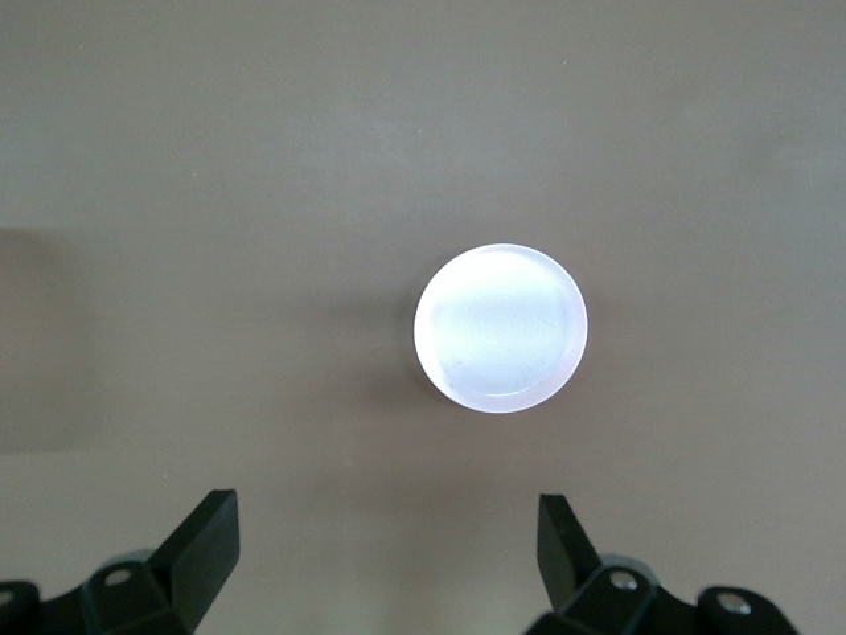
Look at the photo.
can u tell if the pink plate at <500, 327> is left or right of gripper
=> Easy: right.
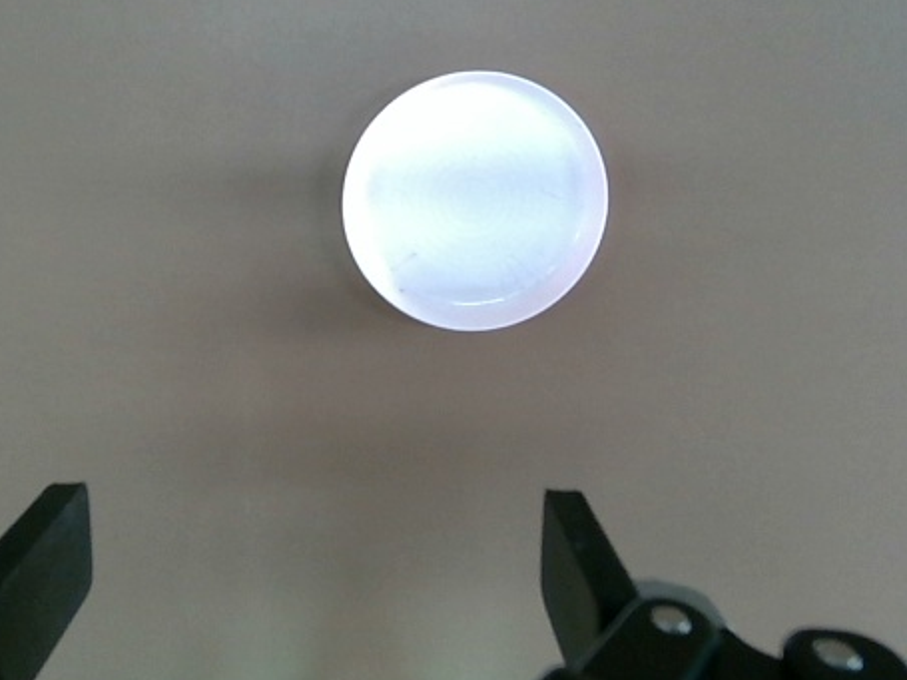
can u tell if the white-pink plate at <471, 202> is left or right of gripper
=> Easy: right.
